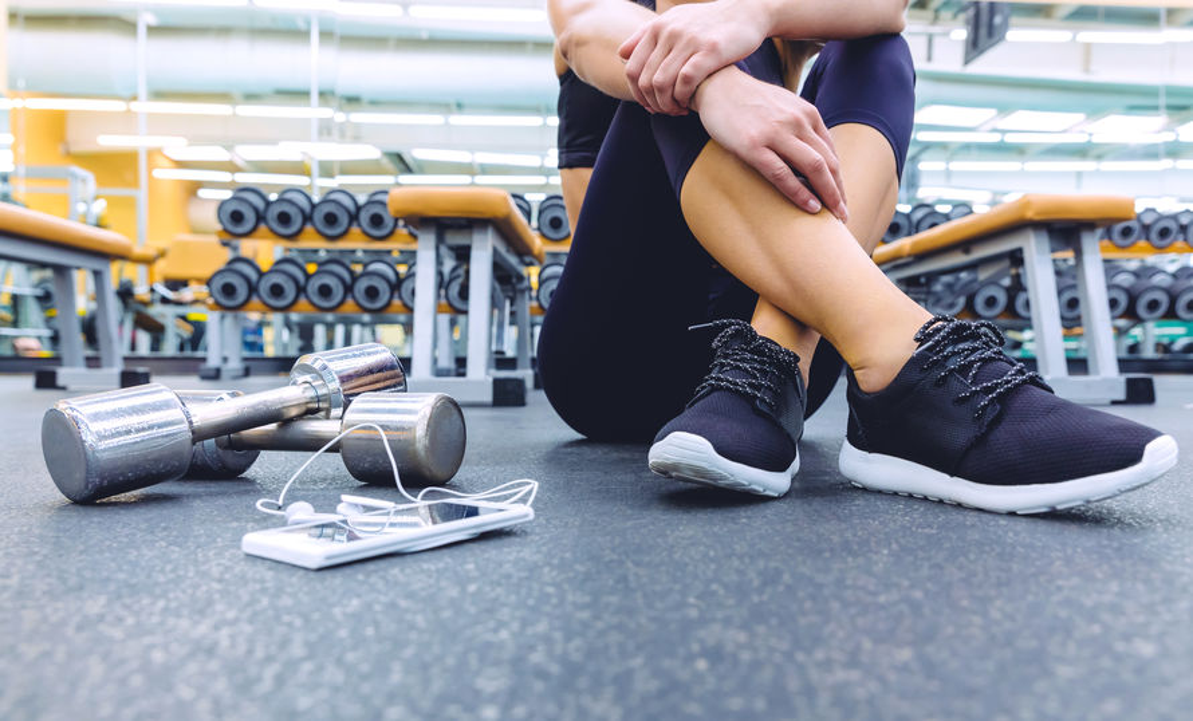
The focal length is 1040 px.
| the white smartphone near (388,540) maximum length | 16.8 cm |
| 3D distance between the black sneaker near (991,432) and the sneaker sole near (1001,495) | 4.0 cm |
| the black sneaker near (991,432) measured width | 11.2 cm |
